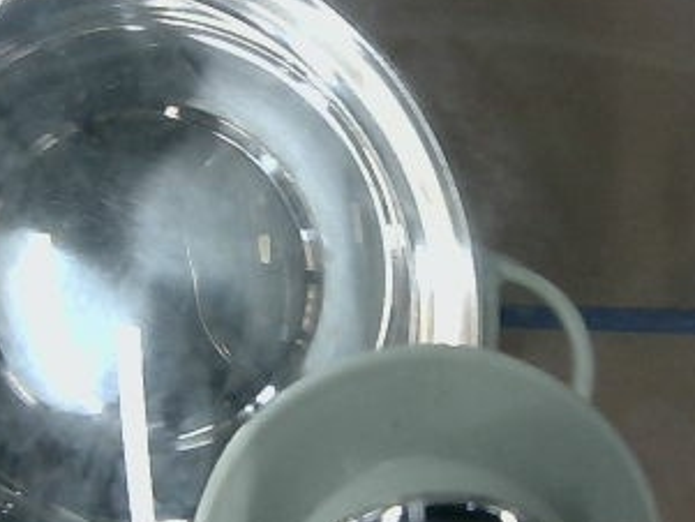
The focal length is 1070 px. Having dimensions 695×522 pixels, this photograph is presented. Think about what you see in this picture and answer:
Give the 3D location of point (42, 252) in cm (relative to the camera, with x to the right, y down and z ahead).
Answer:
(-7.7, -0.2, 27.0)

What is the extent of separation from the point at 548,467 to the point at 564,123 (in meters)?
0.282

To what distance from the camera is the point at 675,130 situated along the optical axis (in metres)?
0.420

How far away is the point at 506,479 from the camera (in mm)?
155

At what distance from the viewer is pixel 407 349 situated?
163 mm

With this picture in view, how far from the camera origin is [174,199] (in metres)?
0.285

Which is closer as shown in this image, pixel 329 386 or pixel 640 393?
pixel 329 386

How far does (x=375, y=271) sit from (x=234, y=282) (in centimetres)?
4.0

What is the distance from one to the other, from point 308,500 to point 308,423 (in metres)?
0.011

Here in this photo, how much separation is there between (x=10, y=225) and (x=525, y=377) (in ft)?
0.489

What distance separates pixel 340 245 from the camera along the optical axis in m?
0.300

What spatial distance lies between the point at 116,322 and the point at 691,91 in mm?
252

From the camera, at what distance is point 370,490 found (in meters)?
0.151

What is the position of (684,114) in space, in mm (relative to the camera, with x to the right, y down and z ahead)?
(134, -58, 419)

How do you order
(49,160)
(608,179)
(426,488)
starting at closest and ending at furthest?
1. (426,488)
2. (49,160)
3. (608,179)

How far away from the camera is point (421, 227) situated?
29.2 cm

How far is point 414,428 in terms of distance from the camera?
0.520 ft

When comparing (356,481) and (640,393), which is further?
(640,393)

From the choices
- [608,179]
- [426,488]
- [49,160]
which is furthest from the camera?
[608,179]

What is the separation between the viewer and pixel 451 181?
284 millimetres

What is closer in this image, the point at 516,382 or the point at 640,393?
the point at 516,382

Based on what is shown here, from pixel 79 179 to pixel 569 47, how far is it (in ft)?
0.732

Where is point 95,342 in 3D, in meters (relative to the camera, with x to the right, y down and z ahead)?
(-0.066, 0.021, 0.283)
